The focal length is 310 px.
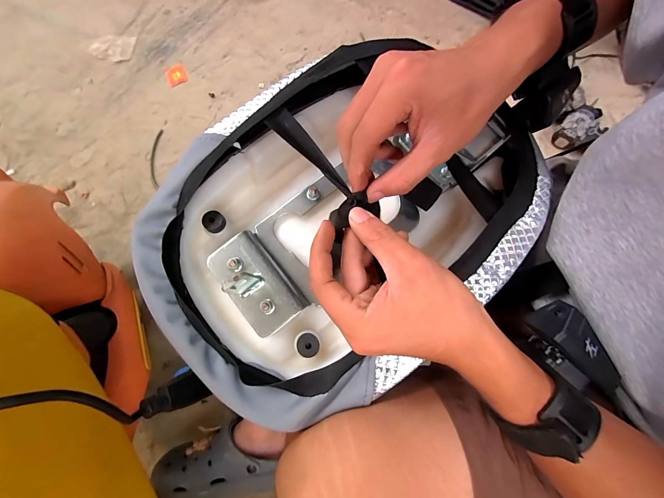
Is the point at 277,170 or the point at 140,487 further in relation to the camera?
the point at 140,487

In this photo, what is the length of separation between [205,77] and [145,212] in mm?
806

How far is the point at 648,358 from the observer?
0.24m

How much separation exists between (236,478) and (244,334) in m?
0.37

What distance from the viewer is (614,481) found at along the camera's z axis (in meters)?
0.19

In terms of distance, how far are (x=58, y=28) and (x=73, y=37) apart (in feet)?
0.26

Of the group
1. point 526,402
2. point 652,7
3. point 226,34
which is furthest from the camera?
point 226,34

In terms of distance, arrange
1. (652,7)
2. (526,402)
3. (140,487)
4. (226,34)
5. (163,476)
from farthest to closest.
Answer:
(226,34) → (163,476) → (140,487) → (652,7) → (526,402)

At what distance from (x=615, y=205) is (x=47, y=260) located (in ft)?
2.02

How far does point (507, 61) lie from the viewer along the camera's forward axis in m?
0.21

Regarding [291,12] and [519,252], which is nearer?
[519,252]

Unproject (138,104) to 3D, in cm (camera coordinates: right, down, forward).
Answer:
(-55.3, -41.1, 88.0)

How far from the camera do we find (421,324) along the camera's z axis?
185mm

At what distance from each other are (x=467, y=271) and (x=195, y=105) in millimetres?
882

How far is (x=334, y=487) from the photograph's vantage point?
201 mm

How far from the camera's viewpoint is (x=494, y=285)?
0.26m

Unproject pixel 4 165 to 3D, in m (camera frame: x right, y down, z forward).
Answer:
(-0.857, -0.220, 0.806)

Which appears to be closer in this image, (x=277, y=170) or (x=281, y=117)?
(x=281, y=117)

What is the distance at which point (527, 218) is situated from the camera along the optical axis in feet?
0.86

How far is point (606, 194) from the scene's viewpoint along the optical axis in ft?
0.77

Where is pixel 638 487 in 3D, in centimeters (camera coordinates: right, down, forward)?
(18.6, 14.5, 18.7)

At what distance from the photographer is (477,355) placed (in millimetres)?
187

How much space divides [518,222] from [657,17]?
0.17m
